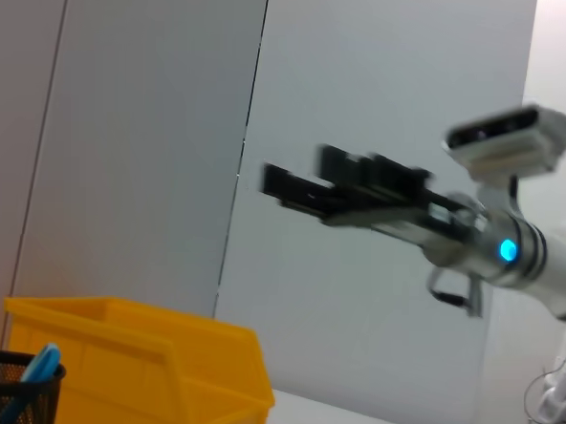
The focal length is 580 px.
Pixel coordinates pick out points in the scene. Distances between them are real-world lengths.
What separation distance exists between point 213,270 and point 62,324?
0.427 m

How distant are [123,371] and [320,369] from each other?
1.438 ft

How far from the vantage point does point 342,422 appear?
2.400ft

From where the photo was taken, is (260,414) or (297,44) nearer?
(260,414)

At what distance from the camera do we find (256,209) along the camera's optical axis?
3.006 ft

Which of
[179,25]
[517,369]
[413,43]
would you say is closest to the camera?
[179,25]

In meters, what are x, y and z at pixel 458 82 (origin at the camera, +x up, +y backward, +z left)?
(0.181, -0.826, -0.244)

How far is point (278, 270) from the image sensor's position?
891mm

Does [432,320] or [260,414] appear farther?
[432,320]

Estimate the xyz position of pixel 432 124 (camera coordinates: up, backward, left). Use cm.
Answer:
(12.3, -83.1, -21.1)

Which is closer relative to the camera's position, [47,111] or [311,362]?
[47,111]

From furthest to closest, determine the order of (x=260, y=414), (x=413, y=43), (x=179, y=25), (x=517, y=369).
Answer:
1. (x=517, y=369)
2. (x=413, y=43)
3. (x=179, y=25)
4. (x=260, y=414)

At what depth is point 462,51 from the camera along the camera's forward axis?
82.9 centimetres

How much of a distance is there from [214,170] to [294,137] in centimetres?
13.6

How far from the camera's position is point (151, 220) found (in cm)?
73.7

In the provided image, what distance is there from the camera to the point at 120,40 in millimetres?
640

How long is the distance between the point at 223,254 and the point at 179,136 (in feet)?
0.775

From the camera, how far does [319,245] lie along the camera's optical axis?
87.2 cm

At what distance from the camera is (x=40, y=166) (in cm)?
56.0

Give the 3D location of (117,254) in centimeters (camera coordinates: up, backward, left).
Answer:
(-5.0, -68.1, 19.5)

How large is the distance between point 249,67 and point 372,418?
1.807 ft

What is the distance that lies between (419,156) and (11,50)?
1.769ft

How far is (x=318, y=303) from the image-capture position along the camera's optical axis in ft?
2.828
